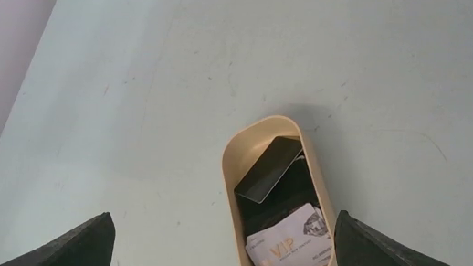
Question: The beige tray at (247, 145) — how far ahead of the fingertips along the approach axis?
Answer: 24.2 cm ahead.

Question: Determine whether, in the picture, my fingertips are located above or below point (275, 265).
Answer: In the picture, the fingertips are above point (275, 265).

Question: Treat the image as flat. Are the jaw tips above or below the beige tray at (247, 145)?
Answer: In the image, the jaw tips are below the beige tray at (247, 145).

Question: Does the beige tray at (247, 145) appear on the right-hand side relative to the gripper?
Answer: yes

